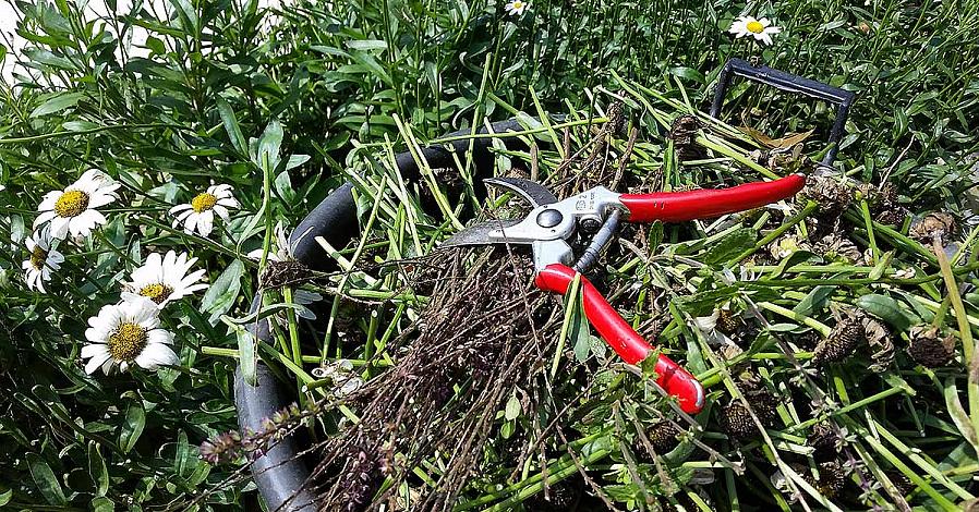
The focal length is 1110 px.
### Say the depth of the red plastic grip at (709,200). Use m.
Maybe 0.694 m.

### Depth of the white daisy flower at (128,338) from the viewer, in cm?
Around 70.2 cm.

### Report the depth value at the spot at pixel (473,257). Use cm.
The spot at pixel (473,257) sits about 73.0 cm away.

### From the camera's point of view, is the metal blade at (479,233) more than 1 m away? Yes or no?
No

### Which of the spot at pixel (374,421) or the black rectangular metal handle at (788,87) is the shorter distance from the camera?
That would be the spot at pixel (374,421).

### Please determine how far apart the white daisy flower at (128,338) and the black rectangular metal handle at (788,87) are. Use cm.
It's about 47.3 cm.

